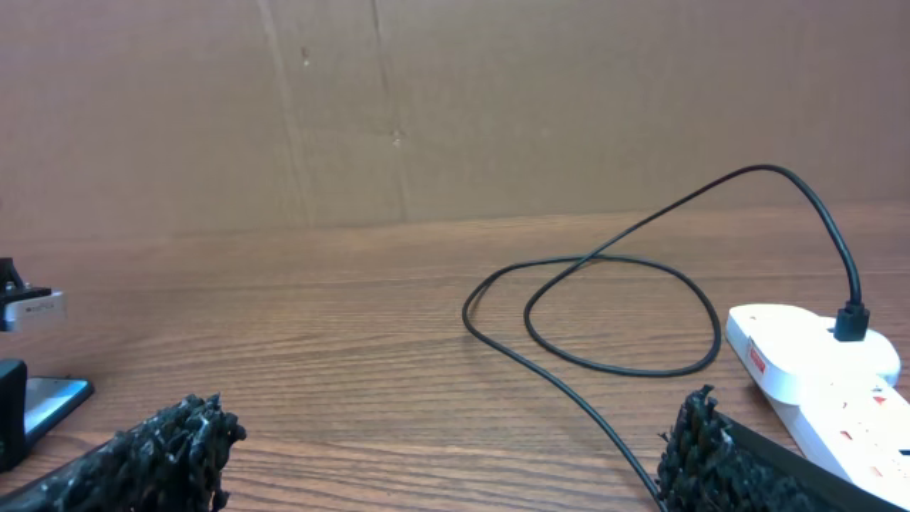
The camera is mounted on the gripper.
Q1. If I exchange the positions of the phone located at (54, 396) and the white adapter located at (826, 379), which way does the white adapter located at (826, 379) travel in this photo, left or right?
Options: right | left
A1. left

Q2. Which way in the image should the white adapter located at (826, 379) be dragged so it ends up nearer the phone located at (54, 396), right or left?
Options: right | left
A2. left

